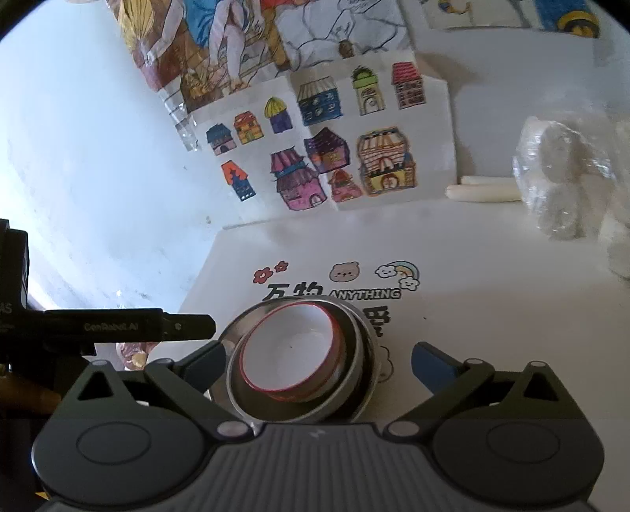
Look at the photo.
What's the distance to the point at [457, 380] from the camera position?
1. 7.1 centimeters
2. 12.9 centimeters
1
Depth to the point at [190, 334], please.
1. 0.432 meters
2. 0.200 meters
2
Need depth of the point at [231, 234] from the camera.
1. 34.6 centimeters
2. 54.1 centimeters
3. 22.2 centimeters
2
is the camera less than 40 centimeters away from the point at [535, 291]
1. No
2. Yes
2
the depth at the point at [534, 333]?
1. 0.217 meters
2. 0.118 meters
1
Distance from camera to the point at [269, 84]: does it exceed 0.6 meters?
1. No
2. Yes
1
